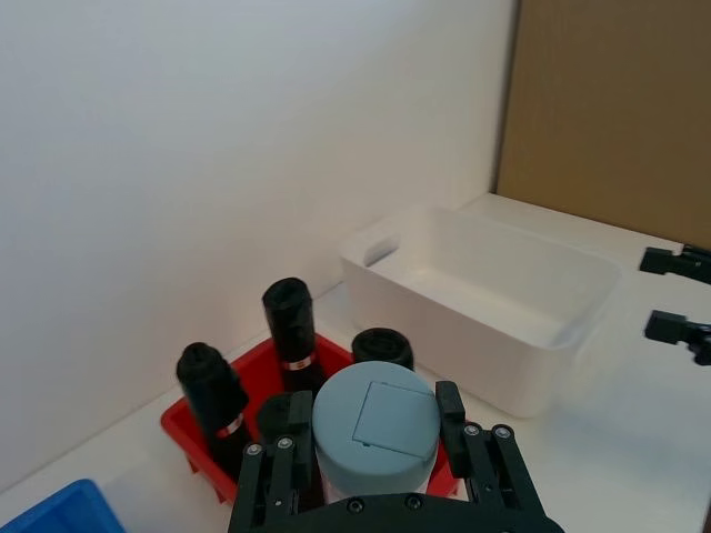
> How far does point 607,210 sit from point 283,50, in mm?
649 millimetres
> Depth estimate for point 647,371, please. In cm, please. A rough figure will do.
52 centimetres
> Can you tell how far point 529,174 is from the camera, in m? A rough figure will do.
0.88 metres
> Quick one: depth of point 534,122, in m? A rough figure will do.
0.84 metres
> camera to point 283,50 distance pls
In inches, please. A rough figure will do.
19 inches
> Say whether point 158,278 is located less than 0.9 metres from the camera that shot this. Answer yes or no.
yes
